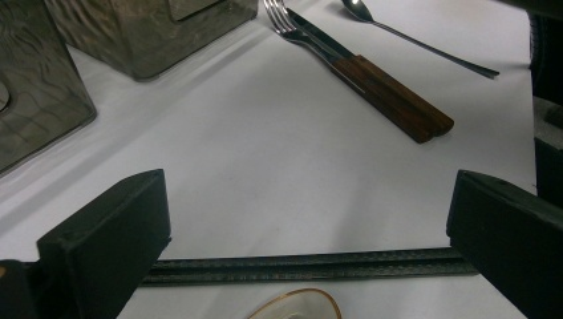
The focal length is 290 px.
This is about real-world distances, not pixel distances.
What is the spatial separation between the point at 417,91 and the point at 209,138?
0.17 meters

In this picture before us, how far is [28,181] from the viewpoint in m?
0.15

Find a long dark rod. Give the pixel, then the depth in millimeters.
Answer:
(306, 266), 133 millimeters

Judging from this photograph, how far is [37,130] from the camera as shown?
152 mm

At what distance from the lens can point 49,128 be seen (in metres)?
0.16

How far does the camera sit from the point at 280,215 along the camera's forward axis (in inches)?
5.95

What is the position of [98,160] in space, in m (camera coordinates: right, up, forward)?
(-0.103, -0.001, 0.162)

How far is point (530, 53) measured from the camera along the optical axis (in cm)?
29.9

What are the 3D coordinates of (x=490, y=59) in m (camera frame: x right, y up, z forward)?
(0.211, 0.100, 0.286)

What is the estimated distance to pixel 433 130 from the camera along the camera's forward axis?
0.19m

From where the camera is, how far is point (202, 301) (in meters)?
0.12

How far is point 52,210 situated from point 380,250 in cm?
16.4

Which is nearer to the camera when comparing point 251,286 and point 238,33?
point 251,286

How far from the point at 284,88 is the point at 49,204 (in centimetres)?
16.1

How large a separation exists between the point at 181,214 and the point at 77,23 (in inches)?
6.26

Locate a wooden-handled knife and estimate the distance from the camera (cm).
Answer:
[392, 96], 21.1 cm

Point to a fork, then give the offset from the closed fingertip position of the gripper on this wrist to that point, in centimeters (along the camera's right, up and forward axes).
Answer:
(282, 20), offset (-0.9, 14.1, 16.6)

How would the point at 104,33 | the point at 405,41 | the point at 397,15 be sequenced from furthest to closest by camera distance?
the point at 397,15
the point at 405,41
the point at 104,33

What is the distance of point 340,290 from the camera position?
5.09 inches

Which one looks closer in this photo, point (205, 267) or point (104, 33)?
point (205, 267)
